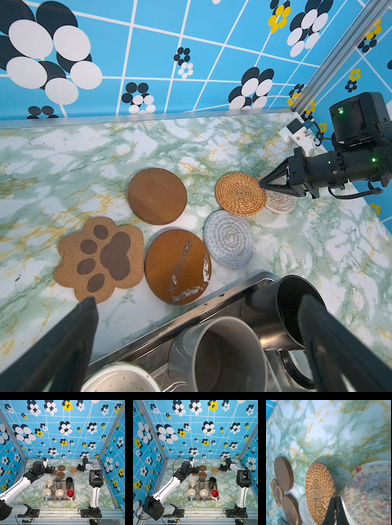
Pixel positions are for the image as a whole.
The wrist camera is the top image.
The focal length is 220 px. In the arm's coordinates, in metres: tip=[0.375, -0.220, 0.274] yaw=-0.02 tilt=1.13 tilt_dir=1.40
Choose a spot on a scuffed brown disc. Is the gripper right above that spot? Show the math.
Scuffed brown disc: pixel (177, 266)
Going straight down, the gripper lands at: (134, 342)
Gap right in the image ≈ 0.052 m
Gap up in the image ≈ 0.094 m
Image right, in the arm's axes = (cos(yaw), sin(yaw)) = (cos(-0.02), sin(-0.02)) = (1.000, -0.020)
Image up, in the arm's axes = (-sin(yaw), cos(yaw)) = (0.020, 1.000)
Move = gap right × image right + gap up × image up = 0.052 × (1.000, -0.020) + 0.094 × (0.020, 1.000) = (0.054, 0.093) m
Target = tip + move = (0.375, -0.220) + (0.054, 0.093) = (0.429, -0.127) m
Length of the move = √(0.054² + 0.093²) = 0.108 m
Lined up (within 0.02 m)? 0.108 ≥ 0.02, so no
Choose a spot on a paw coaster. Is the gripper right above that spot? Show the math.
Paw coaster: pixel (100, 258)
Going straight down, the gripper lands at: (134, 342)
Gap right in the image ≈ -0.064 m
Gap up in the image ≈ 0.097 m
Image right, in the arm's axes = (cos(yaw), sin(yaw)) = (cos(-0.02), sin(-0.02)) = (1.000, -0.020)
Image up, in the arm's axes = (-sin(yaw), cos(yaw)) = (0.020, 1.000)
Move = gap right × image right + gap up × image up = -0.064 × (1.000, -0.020) + 0.097 × (0.020, 1.000) = (-0.062, 0.098) m
Target = tip + move = (0.375, -0.220) + (-0.062, 0.098) = (0.313, -0.122) m
Length of the move = √((-0.062)² + 0.098²) = 0.116 m
Lined up (within 0.02 m)? 0.116 ≥ 0.02, so no
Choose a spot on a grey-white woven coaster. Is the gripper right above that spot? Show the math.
Grey-white woven coaster: pixel (229, 239)
Going straight down, the gripper lands at: (134, 342)
Gap right in the image ≈ 0.151 m
Gap up in the image ≈ 0.152 m
Image right, in the arm's axes = (cos(yaw), sin(yaw)) = (cos(-0.02), sin(-0.02)) = (1.000, -0.020)
Image up, in the arm's axes = (-sin(yaw), cos(yaw)) = (0.020, 1.000)
Move = gap right × image right + gap up × image up = 0.151 × (1.000, -0.020) + 0.152 × (0.020, 1.000) = (0.154, 0.149) m
Target = tip + move = (0.375, -0.220) + (0.154, 0.149) = (0.529, -0.071) m
Length of the move = √(0.154² + 0.149²) = 0.214 m
Lined up (within 0.02 m)? 0.214 ≥ 0.02, so no
